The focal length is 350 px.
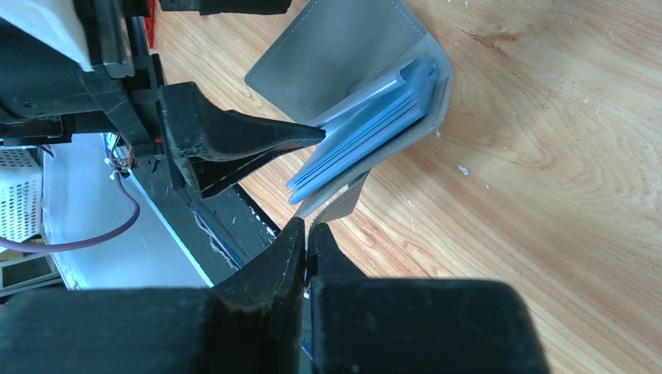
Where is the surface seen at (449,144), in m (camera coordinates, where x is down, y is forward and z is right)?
(-0.025, 0.204, 0.070)

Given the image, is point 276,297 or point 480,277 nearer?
point 276,297

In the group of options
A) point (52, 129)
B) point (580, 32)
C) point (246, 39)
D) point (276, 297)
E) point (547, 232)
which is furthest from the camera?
point (52, 129)

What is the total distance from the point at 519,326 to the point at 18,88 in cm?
16.4

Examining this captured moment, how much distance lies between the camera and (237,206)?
1.101 ft

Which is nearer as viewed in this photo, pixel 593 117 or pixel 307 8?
pixel 593 117

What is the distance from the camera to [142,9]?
0.14 meters

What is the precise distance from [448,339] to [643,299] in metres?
0.19

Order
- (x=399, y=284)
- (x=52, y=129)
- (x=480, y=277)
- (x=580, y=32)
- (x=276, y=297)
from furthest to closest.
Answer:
(x=52, y=129) > (x=480, y=277) > (x=580, y=32) > (x=276, y=297) > (x=399, y=284)

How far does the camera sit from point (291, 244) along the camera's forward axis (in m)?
0.11

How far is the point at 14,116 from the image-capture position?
0.423 feet

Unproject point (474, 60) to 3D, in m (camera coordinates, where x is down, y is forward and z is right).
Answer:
(-0.069, 0.188, 0.078)

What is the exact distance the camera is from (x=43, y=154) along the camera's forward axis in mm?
699

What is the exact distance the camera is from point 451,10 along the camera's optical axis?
0.19m

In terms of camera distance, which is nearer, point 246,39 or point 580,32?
point 580,32

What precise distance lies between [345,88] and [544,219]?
0.14m

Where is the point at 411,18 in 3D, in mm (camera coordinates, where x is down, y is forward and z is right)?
(-98, 200, 47)

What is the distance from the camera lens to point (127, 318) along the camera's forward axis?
0.104ft

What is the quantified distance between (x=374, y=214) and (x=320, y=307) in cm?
21.4

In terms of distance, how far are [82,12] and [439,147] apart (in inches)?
7.03

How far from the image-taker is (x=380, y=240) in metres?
0.24

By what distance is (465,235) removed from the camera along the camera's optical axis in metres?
0.21

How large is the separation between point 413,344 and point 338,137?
0.513 feet
